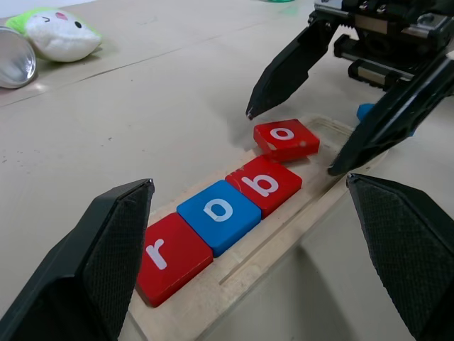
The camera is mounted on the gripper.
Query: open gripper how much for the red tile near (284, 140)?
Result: 3.5 cm
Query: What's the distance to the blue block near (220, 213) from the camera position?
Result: 13.6 cm
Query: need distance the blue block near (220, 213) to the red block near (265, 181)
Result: 3.2 cm
